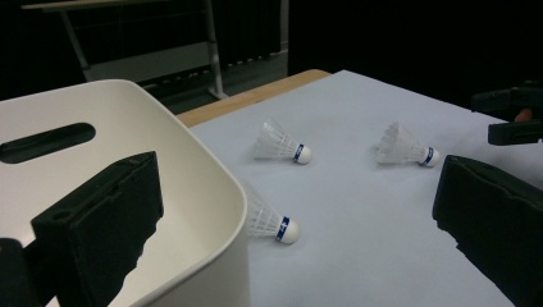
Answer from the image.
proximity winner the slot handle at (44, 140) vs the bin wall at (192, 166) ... the bin wall
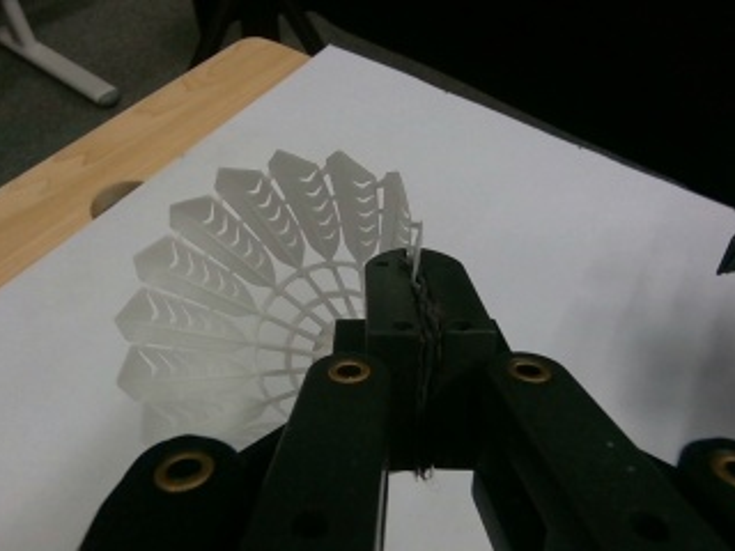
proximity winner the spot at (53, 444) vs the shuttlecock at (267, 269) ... the shuttlecock at (267, 269)
